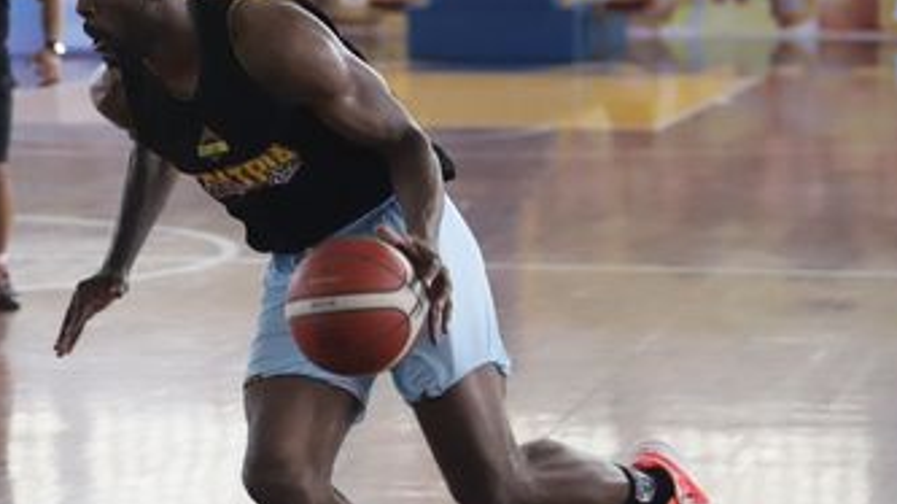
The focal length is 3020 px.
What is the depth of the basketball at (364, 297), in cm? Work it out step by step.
Edge pixels: (285, 305), (428, 305)
Physical size ≈ 26.0 cm
Apparent size = 428 - 285 = 143 px
Depth = focal length · physical size / apparent size = 3020 · 26.0 / 143 = 549.1 cm
